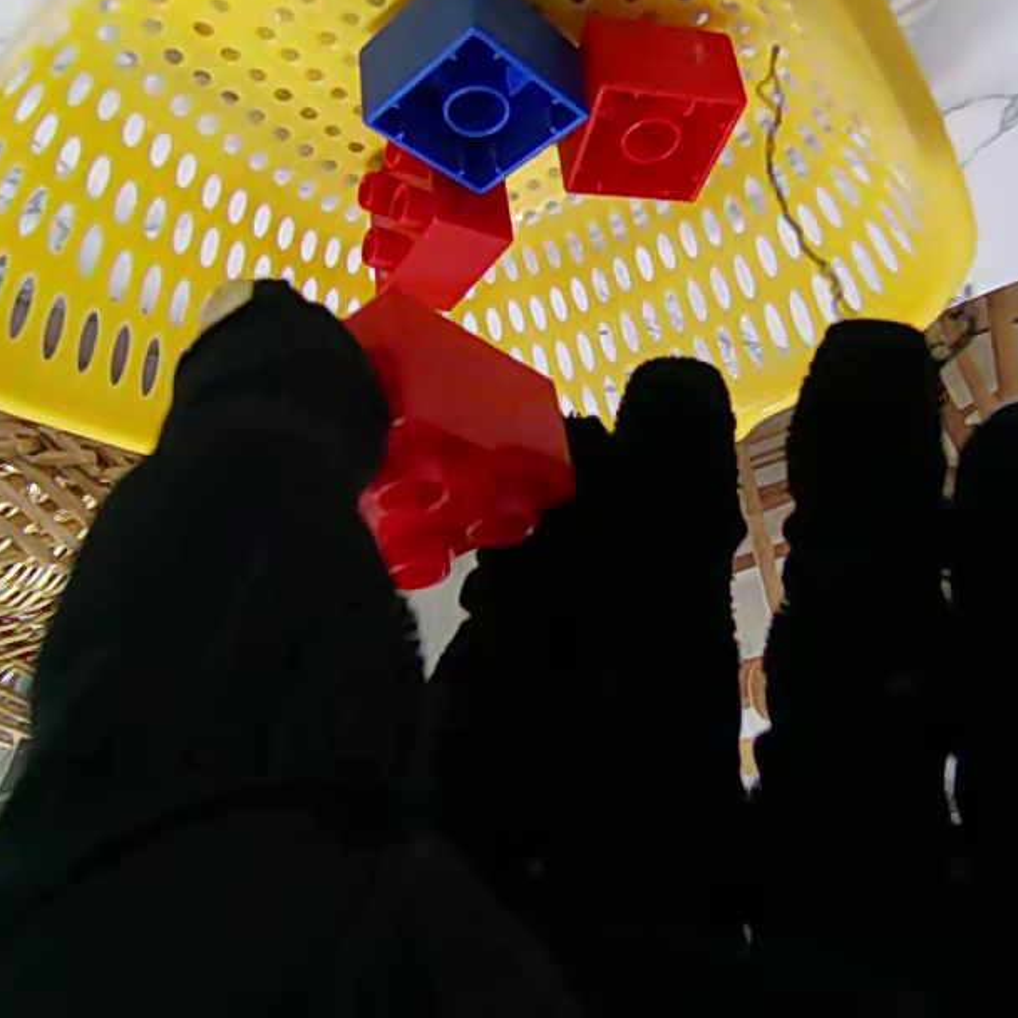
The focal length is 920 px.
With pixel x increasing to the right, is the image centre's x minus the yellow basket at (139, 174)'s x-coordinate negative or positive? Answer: Positive.
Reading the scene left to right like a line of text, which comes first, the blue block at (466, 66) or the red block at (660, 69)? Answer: The blue block.
